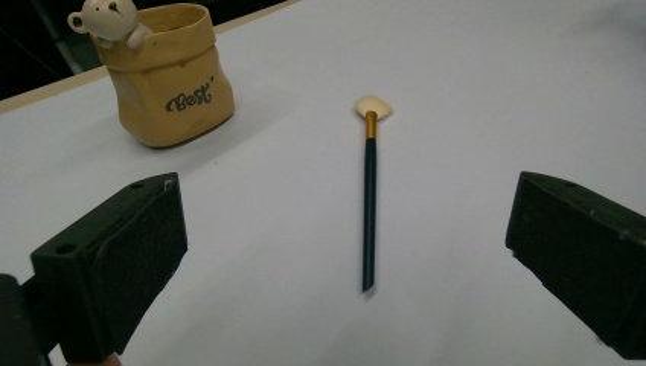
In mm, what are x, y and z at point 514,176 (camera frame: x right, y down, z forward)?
(112, -4, 194)

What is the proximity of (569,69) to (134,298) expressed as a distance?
355 mm

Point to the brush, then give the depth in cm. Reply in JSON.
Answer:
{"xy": [369, 199], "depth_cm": 18.4}

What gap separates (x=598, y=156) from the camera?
0.201 meters

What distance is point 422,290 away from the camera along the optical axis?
14.5cm

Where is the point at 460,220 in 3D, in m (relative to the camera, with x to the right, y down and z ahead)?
(0.072, 0.019, 0.172)

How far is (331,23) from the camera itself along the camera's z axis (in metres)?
0.410

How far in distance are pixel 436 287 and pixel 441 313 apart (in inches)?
0.46

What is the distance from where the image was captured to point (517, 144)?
0.214 m

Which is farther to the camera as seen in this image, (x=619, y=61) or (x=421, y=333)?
(x=619, y=61)

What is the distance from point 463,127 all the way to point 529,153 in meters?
0.045

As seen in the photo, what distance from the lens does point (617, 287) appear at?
62 millimetres

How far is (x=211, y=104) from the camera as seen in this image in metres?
0.239

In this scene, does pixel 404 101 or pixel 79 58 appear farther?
pixel 79 58

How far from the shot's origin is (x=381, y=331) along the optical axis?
13.3 cm

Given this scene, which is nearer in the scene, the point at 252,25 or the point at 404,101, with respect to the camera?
the point at 404,101

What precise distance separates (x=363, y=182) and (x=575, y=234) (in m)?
0.132

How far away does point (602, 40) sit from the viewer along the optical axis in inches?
12.72
